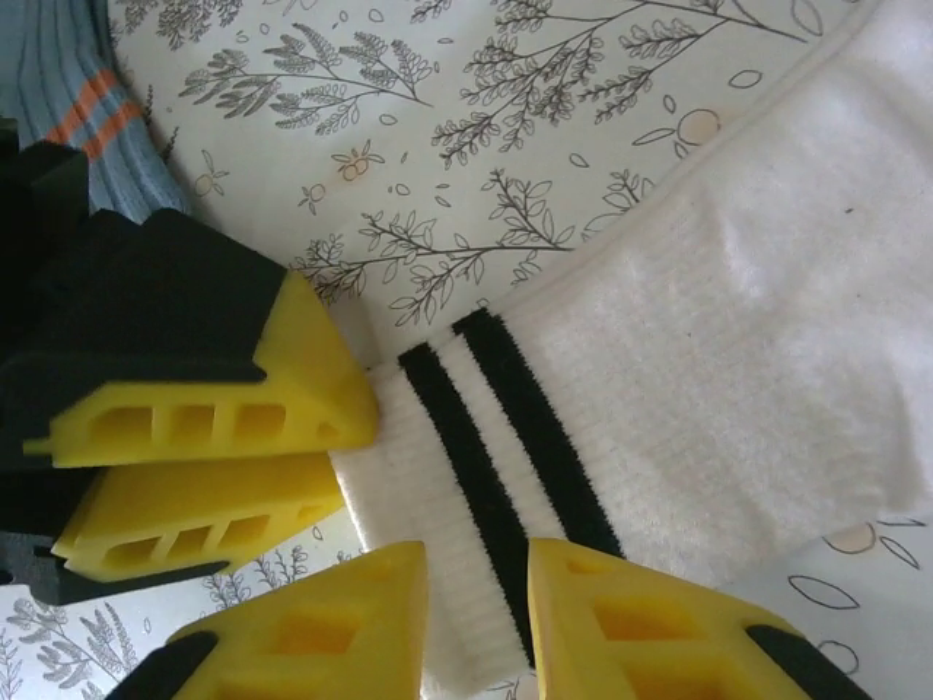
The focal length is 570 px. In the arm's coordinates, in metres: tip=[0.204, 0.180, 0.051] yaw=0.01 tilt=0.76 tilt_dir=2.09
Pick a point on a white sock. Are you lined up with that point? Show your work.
White sock: at (701, 397)
Going straight down, the gripper lands at: (538, 543)
Error right in the picture: about 0.035 m
Error up in the picture: about 0.029 m
Picture right, in the arm's axes = (cos(yaw), sin(yaw)) = (cos(0.01), sin(0.01)) = (1.000, 0.010)
Picture up, in the arm's axes = (-sin(yaw), cos(yaw)) = (-0.010, 1.000)
Move = error right * picture right + error up * picture up = 0.035 * (1.000, 0.010) + 0.029 * (-0.010, 1.000) = (0.035, 0.029) m
New position = tip + move = (0.204, 0.180) + (0.035, 0.029) = (0.239, 0.209) m
Distance to move = sqrt(0.035^2 + 0.029^2) = 0.045 m
Lined up (within 0.02 m)? 0.045 >= 0.02, so no
